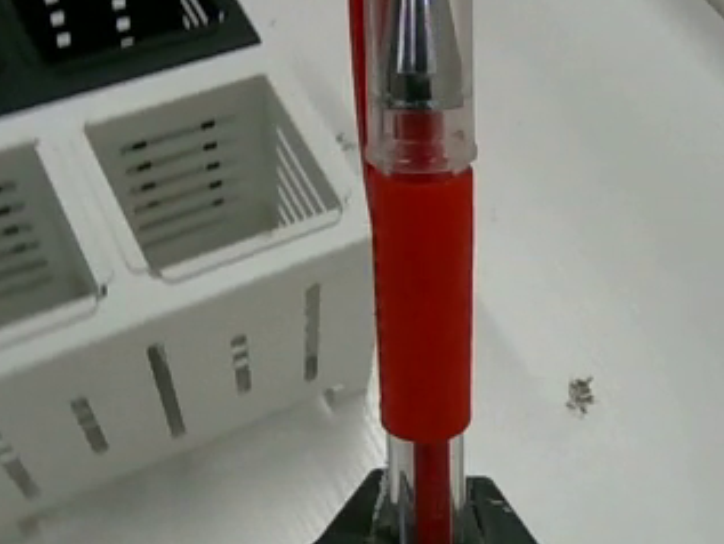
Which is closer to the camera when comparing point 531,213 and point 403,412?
point 403,412

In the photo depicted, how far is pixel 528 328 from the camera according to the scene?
1.533ft

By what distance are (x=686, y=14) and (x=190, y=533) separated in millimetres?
464

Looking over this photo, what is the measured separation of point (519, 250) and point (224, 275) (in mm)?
220

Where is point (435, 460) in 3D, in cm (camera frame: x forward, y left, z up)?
(10.1, -0.8, -2.2)

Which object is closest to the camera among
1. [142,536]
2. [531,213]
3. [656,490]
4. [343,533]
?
[343,533]

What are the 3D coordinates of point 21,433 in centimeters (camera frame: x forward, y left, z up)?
(32.8, 12.2, -5.8)

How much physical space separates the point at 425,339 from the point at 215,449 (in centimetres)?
34.4

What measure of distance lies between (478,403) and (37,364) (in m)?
0.22

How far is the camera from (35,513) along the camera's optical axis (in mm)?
398

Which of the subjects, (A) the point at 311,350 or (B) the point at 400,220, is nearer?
(B) the point at 400,220

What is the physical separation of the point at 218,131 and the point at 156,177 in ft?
0.11

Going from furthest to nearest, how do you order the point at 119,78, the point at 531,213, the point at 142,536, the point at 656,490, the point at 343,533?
the point at 531,213, the point at 656,490, the point at 142,536, the point at 119,78, the point at 343,533

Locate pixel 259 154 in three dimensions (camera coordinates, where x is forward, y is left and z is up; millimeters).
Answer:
(411, 45, 51)

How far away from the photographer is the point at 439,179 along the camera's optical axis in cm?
8.5

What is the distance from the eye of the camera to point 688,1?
617mm

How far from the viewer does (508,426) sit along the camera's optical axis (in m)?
0.43

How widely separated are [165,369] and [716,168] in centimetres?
36.2

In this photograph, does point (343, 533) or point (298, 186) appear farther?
point (298, 186)

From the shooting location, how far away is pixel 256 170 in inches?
16.46

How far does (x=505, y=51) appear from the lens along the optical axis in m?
0.58

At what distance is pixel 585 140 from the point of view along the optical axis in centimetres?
54.2

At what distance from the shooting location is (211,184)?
0.41m
